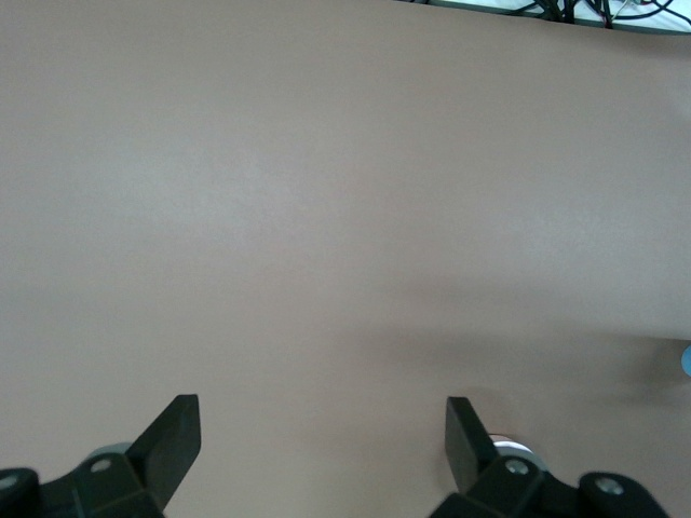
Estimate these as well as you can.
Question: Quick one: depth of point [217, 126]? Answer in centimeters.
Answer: 59.3 centimeters

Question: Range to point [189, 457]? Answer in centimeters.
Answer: 14.3 centimeters

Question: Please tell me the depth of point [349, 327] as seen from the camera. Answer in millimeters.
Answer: 611 millimeters

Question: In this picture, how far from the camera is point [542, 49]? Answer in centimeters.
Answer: 58.8 centimeters

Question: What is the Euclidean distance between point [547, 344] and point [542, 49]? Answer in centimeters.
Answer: 42.5 centimeters

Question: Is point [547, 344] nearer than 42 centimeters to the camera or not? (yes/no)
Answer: no

